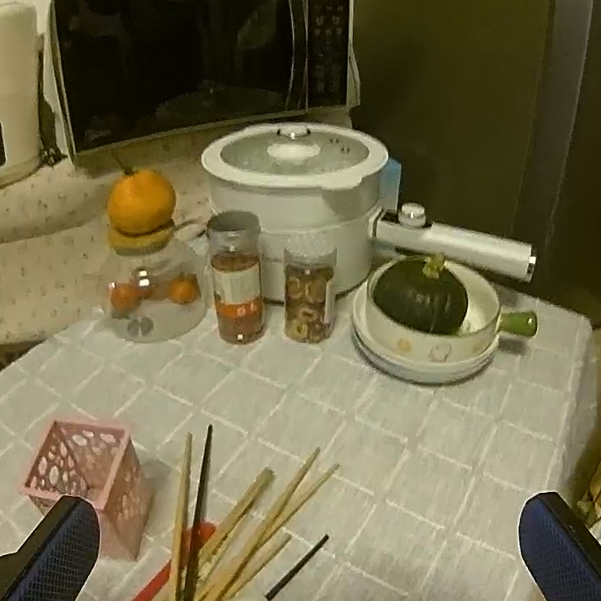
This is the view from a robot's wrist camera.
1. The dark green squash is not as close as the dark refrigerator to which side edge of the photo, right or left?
right
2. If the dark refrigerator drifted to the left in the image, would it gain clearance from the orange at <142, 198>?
no
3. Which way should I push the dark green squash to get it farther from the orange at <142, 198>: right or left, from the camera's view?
right
